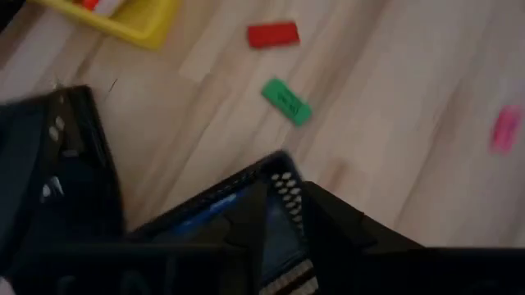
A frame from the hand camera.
If the column index for the pink eraser at pixel (x=509, y=118) were accidentally copied from the green eraser at pixel (x=283, y=98), would it be too small or too large, with columns numbered left to right? -> too small
If the red eraser at pixel (x=276, y=34) started tipping sideways toward the pink eraser at pixel (x=509, y=118), which side of the red eraser at pixel (x=276, y=34), left or right as the camera sees it, would need a brace? -> right
After applying np.flipud to the image, which would appear higher, the red eraser at pixel (x=276, y=34) or the green eraser at pixel (x=283, y=98)? -> the green eraser
Sweeping your gaze up the frame from its lower edge, which would you notice first, the pink eraser at pixel (x=509, y=118) or the red eraser at pixel (x=276, y=34)? -> the pink eraser
